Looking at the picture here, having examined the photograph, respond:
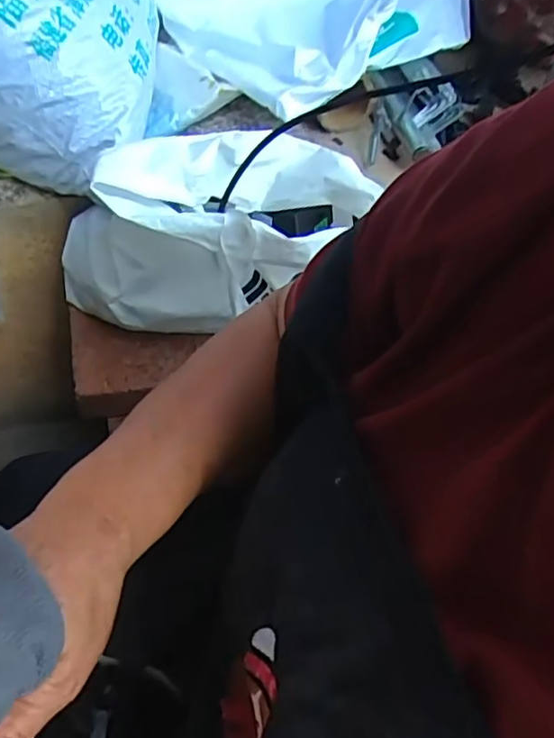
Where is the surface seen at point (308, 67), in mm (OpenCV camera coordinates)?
(35, -348, 715)

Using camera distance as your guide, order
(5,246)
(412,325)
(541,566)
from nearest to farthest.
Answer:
(541,566) → (412,325) → (5,246)

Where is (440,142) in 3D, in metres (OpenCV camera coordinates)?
(0.225, -0.315, 0.878)

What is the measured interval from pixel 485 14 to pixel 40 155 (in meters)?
0.782

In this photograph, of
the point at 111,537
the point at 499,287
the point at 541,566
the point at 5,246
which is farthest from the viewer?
the point at 5,246

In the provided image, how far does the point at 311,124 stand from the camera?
81.5 centimetres

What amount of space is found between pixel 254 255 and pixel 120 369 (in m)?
0.211

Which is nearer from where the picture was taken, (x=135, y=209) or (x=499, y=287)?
(x=499, y=287)

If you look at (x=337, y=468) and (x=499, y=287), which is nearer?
(x=499, y=287)

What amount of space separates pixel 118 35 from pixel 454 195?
506mm

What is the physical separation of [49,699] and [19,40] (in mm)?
550

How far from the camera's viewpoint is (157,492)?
12.24 inches

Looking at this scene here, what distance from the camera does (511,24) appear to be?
101.4 cm

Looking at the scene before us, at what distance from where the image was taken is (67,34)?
566mm

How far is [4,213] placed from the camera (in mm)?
648

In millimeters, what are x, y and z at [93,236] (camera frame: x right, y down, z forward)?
(-187, -135, 615)

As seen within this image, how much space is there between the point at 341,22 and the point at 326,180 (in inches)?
10.84

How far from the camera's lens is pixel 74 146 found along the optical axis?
600 mm

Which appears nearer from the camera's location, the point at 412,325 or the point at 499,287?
the point at 499,287

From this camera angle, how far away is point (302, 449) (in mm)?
283

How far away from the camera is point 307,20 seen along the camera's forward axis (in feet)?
2.663

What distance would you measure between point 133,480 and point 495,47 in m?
1.005

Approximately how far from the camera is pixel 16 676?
0.228 m
